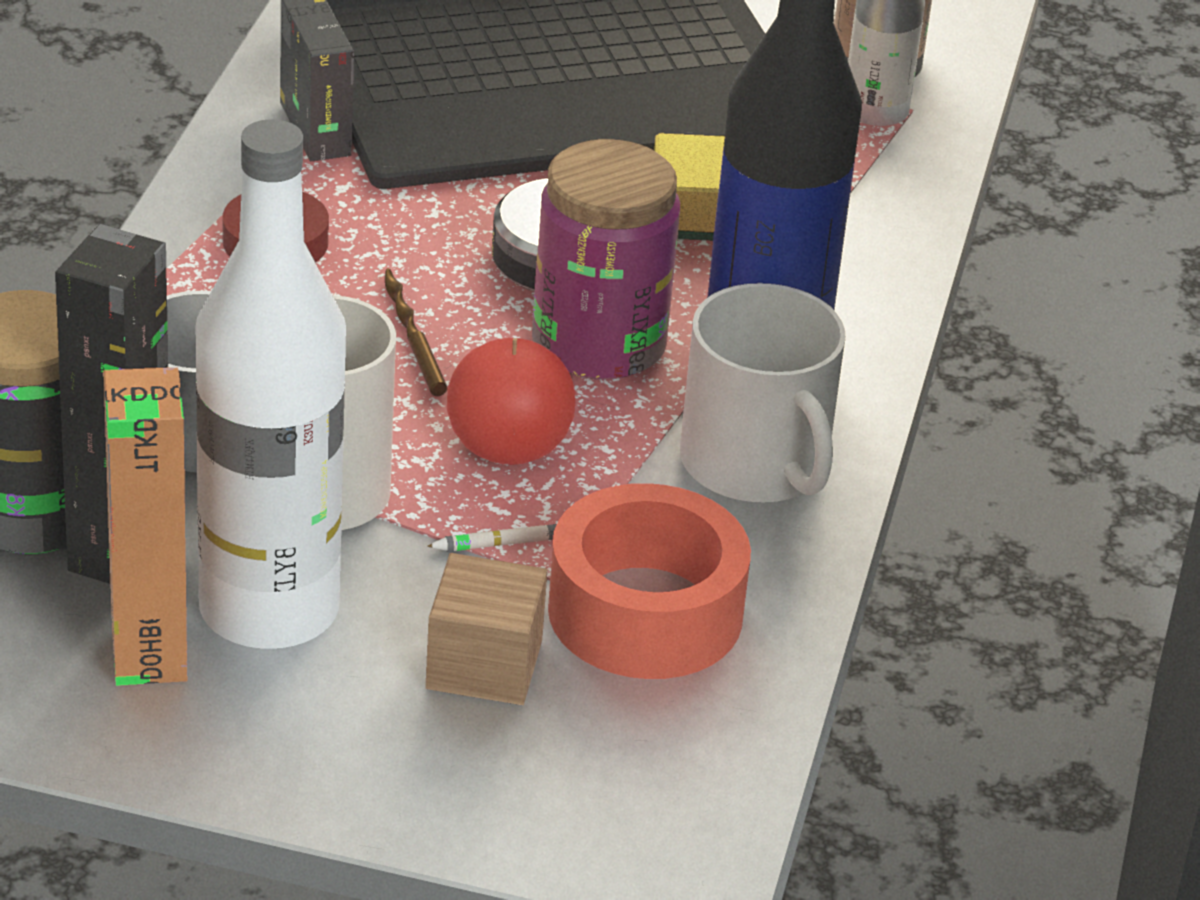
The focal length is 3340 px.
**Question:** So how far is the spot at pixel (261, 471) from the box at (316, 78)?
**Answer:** roughly 0.47 m

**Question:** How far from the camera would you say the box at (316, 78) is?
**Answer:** roughly 2.11 m

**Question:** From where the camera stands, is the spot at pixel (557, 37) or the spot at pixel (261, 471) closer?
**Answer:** the spot at pixel (261, 471)

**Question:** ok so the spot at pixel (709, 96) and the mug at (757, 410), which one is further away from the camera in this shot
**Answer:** the spot at pixel (709, 96)

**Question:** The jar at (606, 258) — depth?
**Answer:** roughly 1.92 m

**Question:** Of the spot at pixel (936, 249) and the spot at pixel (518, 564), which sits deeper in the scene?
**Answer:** the spot at pixel (936, 249)

